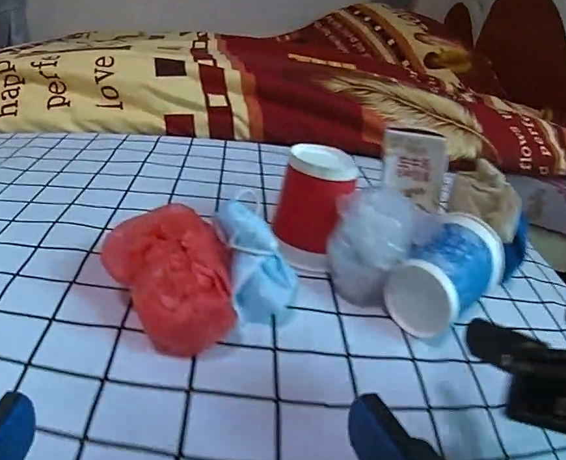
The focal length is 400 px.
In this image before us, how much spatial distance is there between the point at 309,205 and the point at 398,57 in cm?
130.5

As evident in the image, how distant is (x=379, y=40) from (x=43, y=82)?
50.22 inches

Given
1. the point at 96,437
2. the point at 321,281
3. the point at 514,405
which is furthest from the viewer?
the point at 321,281

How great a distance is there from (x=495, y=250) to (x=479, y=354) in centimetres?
12.7

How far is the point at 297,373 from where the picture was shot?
8.29 inches

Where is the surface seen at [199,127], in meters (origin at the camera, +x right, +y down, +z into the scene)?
(-0.117, -0.153, 0.562)

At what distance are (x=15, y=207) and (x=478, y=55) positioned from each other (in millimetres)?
1645

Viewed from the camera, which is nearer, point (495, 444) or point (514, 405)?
point (514, 405)

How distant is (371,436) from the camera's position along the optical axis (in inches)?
3.71

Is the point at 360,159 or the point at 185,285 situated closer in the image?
the point at 185,285

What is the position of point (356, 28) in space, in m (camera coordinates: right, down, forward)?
(0.346, -0.843, 1.506)

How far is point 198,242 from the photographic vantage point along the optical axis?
22.5 centimetres

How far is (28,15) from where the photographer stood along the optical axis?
1.573m

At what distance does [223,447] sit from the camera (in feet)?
0.526

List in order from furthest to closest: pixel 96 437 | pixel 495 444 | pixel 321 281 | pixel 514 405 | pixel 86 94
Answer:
pixel 86 94 > pixel 321 281 > pixel 495 444 > pixel 96 437 > pixel 514 405

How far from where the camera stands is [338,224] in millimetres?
266

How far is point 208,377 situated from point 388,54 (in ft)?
4.771

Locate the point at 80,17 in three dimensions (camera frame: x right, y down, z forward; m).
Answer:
(-0.951, -1.150, 1.651)

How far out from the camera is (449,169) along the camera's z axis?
2.092 feet

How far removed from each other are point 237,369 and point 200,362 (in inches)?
0.82

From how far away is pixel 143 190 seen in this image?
380mm

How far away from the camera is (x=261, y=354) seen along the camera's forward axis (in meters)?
0.218

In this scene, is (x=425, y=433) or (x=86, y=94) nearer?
(x=425, y=433)
